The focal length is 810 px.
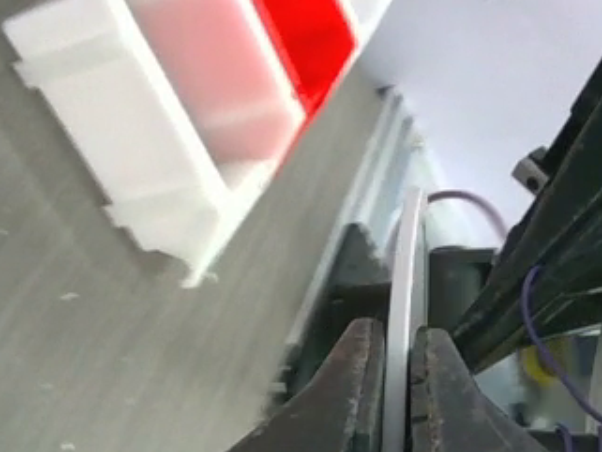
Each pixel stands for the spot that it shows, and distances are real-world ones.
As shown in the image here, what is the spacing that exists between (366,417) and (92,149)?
39.1cm

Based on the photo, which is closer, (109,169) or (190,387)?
(109,169)

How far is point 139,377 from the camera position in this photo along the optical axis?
48.0 cm

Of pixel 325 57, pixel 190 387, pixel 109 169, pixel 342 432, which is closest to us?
pixel 342 432

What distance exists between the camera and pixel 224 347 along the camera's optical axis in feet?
1.80

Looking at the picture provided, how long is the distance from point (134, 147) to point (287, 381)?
0.24 meters

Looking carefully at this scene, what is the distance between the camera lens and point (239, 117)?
0.54m

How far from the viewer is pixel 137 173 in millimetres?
457

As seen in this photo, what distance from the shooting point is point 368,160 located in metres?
0.80

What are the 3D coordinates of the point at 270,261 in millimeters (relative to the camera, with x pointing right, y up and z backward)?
(-21, -27, -619)

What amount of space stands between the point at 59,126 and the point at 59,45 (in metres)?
0.05

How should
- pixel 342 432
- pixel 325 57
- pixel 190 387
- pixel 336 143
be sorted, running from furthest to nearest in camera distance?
pixel 336 143
pixel 325 57
pixel 190 387
pixel 342 432

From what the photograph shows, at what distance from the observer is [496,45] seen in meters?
0.81

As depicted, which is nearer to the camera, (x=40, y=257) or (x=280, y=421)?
(x=280, y=421)

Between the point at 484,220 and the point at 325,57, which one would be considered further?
the point at 484,220

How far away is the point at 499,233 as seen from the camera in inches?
38.15

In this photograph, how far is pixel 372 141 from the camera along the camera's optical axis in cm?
81.5

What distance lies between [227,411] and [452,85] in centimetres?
46.7

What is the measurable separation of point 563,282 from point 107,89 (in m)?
0.27

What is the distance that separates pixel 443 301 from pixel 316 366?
11.5 centimetres

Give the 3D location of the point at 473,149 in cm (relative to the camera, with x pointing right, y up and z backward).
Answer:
(19.7, 8.7, -90.3)

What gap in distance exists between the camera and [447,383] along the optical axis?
103 mm

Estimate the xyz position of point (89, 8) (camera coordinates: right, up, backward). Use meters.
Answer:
(-0.099, 0.103, -0.400)
